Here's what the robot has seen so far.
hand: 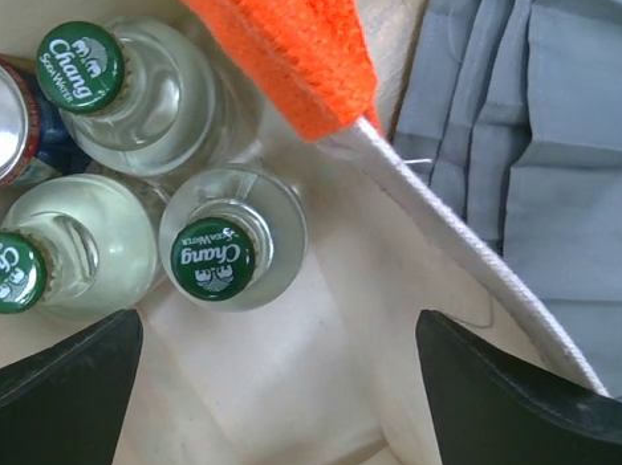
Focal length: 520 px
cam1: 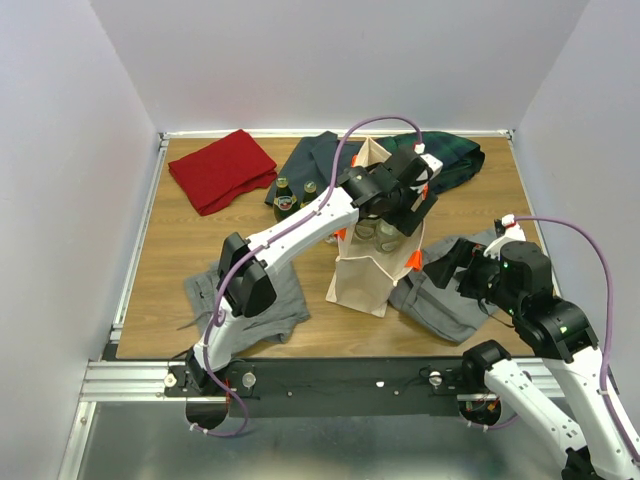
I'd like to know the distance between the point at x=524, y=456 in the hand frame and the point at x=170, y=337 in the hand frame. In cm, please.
~28.7 cm.
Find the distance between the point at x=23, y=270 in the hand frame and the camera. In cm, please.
~16.0 cm.
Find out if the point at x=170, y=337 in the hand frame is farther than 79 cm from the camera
No.
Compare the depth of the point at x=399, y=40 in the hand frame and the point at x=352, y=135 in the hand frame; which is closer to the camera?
The point at x=352, y=135 in the hand frame.
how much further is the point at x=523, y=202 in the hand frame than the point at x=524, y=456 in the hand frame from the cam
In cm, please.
~21.4 cm.
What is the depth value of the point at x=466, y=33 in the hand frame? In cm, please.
~29.5 cm.
